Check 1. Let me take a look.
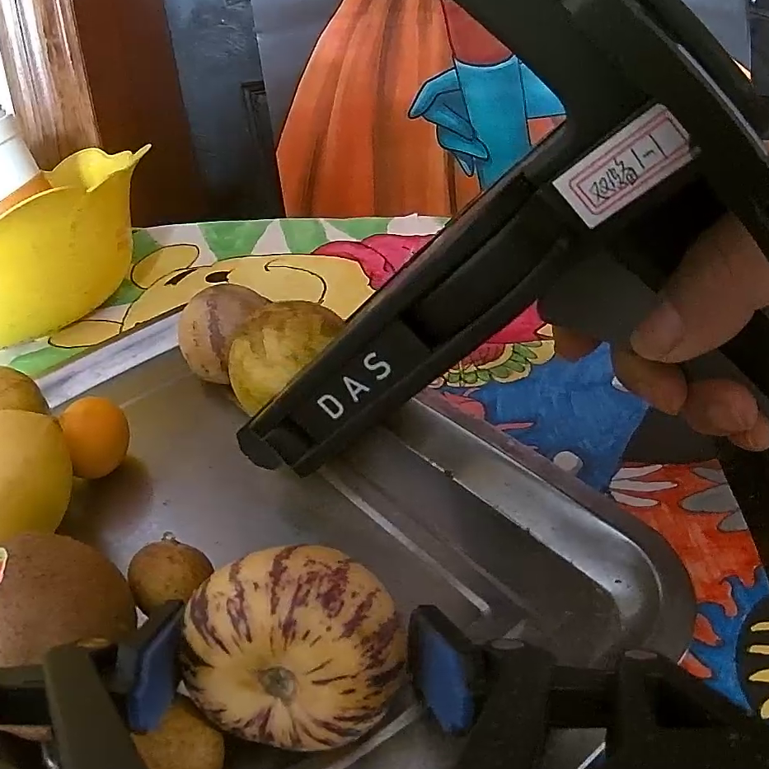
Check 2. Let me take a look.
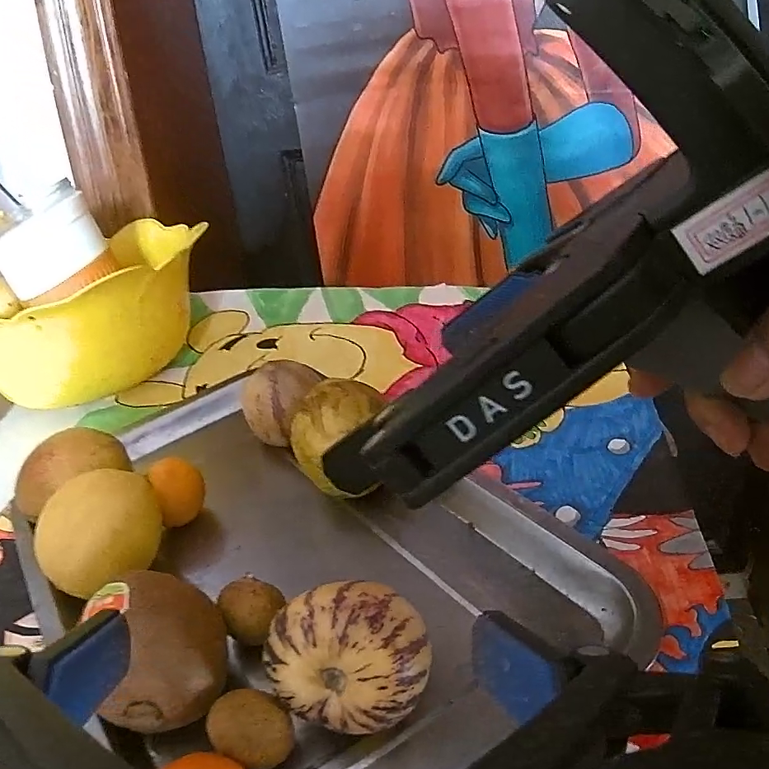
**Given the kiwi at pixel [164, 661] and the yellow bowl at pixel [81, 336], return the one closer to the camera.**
the kiwi

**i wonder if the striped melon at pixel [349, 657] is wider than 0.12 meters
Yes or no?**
no

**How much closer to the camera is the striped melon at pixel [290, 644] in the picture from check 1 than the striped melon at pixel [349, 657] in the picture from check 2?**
0.054 meters

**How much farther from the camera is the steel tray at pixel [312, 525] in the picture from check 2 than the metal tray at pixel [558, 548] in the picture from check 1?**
0.106 meters

